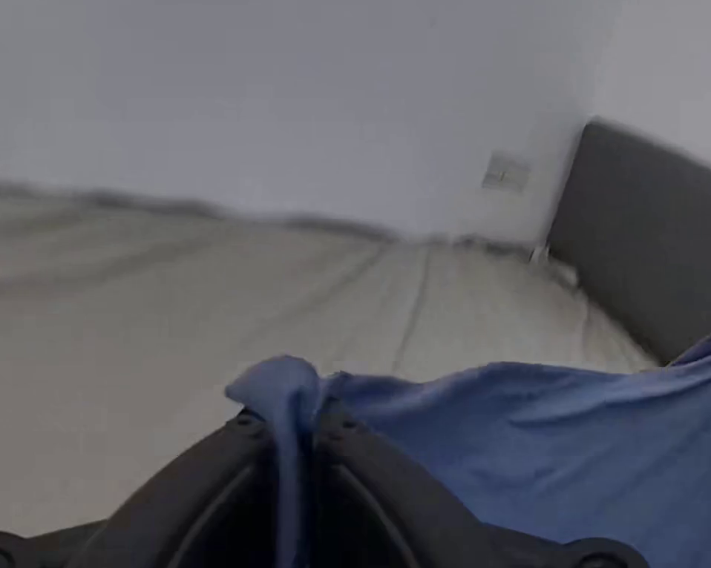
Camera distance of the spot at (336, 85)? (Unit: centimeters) 104.0
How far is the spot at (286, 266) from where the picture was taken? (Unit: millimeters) 1011
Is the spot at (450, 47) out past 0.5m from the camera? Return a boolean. true
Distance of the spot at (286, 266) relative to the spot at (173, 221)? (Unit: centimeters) 34.3
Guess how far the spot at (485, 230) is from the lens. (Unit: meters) 1.416
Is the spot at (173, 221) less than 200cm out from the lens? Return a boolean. true
